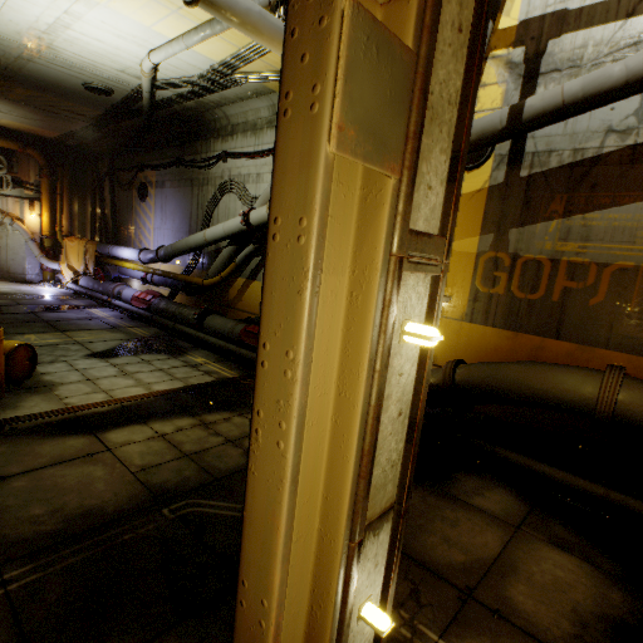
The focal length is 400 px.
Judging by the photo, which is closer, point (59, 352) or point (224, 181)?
point (59, 352)

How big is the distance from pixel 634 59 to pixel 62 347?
40.2ft

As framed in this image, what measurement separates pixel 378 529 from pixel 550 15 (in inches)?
344

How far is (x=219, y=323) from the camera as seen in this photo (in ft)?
39.1

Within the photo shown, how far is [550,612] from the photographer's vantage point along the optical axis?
3668 millimetres

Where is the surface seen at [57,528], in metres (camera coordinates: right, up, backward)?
(-2.65, -2.07, -3.96)

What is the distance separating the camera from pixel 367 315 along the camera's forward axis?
1.79m

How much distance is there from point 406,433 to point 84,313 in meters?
14.9

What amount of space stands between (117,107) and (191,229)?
4.47 meters

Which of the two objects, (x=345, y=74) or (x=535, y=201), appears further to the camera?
(x=535, y=201)

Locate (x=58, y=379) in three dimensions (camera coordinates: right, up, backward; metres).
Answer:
(-5.18, -1.15, -7.83)

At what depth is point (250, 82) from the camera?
402 inches

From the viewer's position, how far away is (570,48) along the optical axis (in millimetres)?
6844

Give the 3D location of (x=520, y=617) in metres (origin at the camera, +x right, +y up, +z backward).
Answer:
(1.78, -2.64, -3.57)

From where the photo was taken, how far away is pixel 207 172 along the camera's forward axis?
1401 cm

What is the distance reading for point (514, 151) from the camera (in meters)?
7.49

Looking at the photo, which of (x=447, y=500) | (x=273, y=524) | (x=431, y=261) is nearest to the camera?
(x=273, y=524)

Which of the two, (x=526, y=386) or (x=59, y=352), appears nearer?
(x=526, y=386)

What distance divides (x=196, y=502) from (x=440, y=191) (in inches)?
168

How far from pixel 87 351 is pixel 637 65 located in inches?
459

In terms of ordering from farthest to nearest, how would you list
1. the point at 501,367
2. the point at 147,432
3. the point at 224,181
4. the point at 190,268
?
the point at 190,268
the point at 224,181
the point at 501,367
the point at 147,432

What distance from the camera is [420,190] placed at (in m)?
2.01

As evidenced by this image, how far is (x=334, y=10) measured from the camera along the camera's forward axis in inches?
51.1
